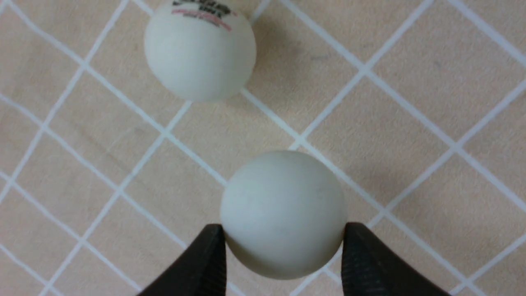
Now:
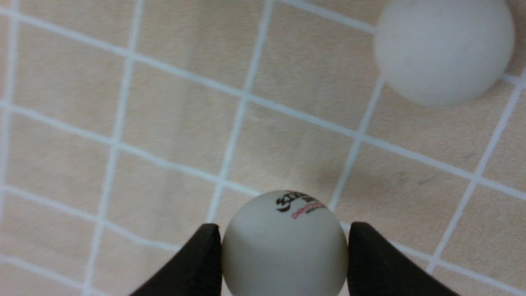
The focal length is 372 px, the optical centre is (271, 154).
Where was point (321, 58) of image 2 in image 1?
out of view
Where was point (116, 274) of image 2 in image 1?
[18, 57]
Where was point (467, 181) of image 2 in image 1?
[356, 69]
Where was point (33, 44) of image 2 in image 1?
out of view
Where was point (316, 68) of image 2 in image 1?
out of view
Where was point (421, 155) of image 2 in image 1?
[322, 29]
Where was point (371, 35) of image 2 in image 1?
out of view
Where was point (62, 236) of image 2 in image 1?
out of view
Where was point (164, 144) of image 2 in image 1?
out of view
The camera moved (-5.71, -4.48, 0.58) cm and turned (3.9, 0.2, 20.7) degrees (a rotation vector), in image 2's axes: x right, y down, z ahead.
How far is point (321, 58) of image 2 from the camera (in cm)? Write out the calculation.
Same point in image 1: out of view, so can't triangulate
Depth by eye ≈ 14.3 cm
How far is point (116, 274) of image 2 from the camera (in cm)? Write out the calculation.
Same point in image 1: (18, 57)
Lens distortion: small
Without the rotation = (18, 57) rotated by (-3.9, -0.2, -20.7) degrees = (4, 178)
Disparity in x = 4 - 116 = -112 px
Pixels from centre = 4 - 271 = -267 px
Depth = (focal length * move right - pixels from centre * move ahead) / disparity = (372 * (-5.71) - (-267) * 0.58) / (-112) = (-2124.12 - (-154.86)) / (-112) = -1969.26 / (-112) = 17.6 cm
